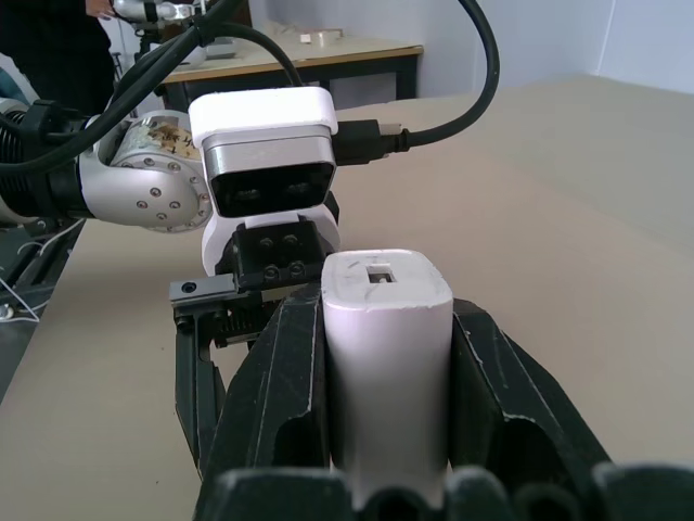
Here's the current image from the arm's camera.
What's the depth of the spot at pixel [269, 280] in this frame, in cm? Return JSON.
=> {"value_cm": 14.6}
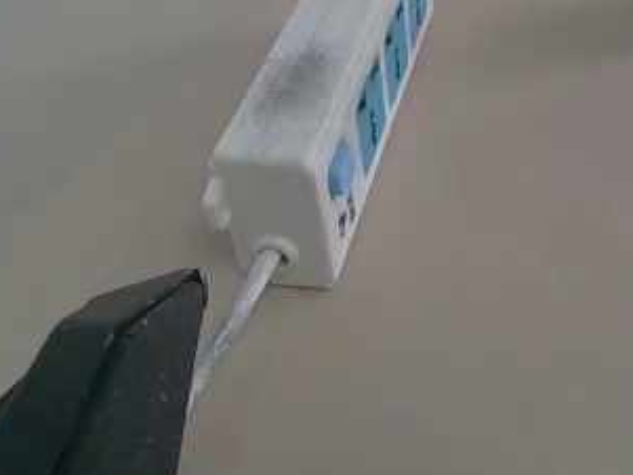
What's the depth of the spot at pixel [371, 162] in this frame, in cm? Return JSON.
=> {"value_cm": 28.6}
